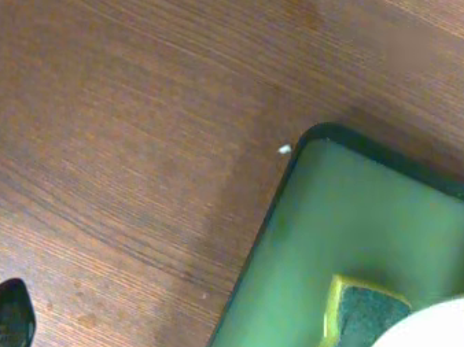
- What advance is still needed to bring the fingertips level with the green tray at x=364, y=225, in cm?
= 21.3
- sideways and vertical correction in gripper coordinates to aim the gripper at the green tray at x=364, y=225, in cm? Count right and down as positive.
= (8.5, 13.8)
